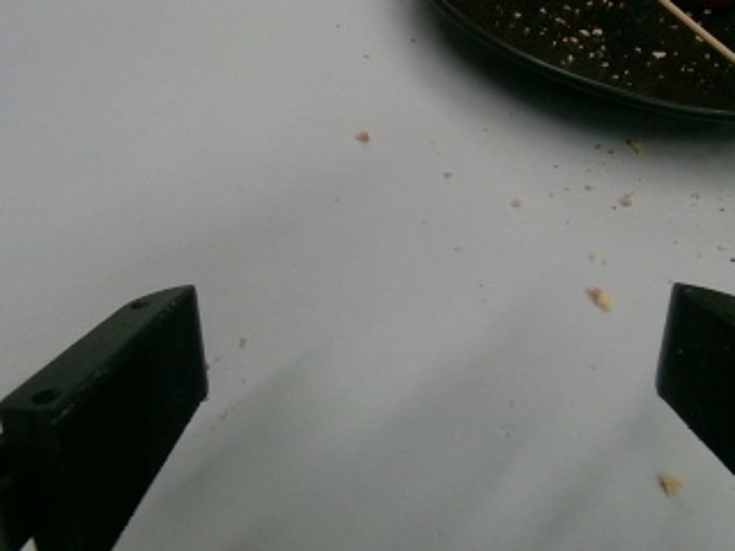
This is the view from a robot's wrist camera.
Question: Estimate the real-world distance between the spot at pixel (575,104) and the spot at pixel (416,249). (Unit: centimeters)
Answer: 9.6 cm.

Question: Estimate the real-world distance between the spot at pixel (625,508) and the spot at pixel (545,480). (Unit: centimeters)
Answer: 1.8 cm.

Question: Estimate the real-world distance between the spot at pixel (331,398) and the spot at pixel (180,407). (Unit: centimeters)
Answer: 4.5 cm.

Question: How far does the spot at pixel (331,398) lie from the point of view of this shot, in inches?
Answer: 4.8 in.

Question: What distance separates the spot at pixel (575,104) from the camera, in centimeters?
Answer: 18.8 cm.

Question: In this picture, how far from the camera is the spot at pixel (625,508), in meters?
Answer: 0.109 m.

